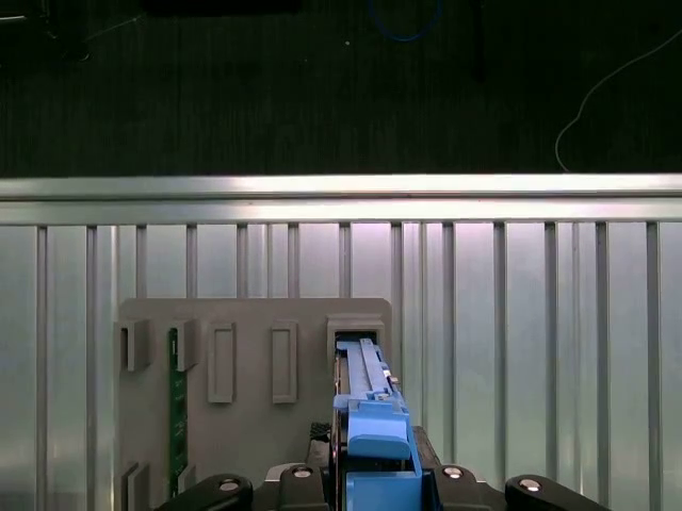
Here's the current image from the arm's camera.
What is the depth value of pixel (593, 238)? (Unit: millimetres) Roughly is fine. From the lens, pixel (593, 238) is about 325 millimetres away.
What is the depth value of pixel (554, 176)? (Unit: millimetres) Roughly is fine. From the lens, pixel (554, 176) is about 323 millimetres away.
What is the depth value of pixel (375, 40)? (Unit: millimetres) Roughly is fine. From the lens, pixel (375, 40) is about 1135 millimetres away.
What is the depth value of pixel (537, 195)? (Unit: millimetres) Roughly is fine. From the lens, pixel (537, 195) is about 325 millimetres away.
What is the depth value of pixel (613, 297)? (Unit: millimetres) Roughly is fine. From the lens, pixel (613, 297) is about 325 millimetres away.
What is the depth value of pixel (450, 75)? (Unit: millimetres) Roughly is fine. From the lens, pixel (450, 75) is about 1136 millimetres away.
What's the camera depth reading for pixel (227, 383)? (Unit: millimetres) Roughly is fine. Pixel (227, 383) has a depth from the camera of 309 millimetres.
Straight-line distance, pixel (450, 75) to pixel (375, 40)? (Unit: millimetres) Roughly is fine. Measured point to point, pixel (450, 75) and pixel (375, 40) are 222 millimetres apart.
